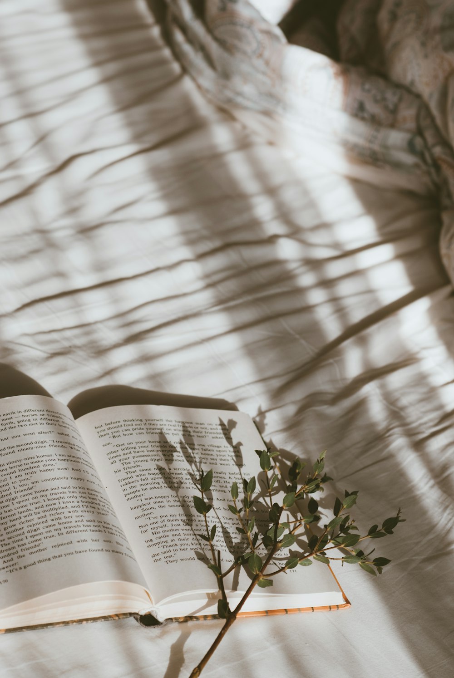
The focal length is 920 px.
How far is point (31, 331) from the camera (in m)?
0.786
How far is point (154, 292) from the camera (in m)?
0.849
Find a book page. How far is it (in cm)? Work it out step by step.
Location: (168, 488)
Opposite edges: (115, 407), (268, 592)
Apparent span = √((268 - 115)² + (592 - 407)²) = 240 px
Real span ≈ 17.5 cm
Distance = focal length · real span / apparent span = 920 · 17.5 / 240 = 67.1 cm
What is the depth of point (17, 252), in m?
0.841
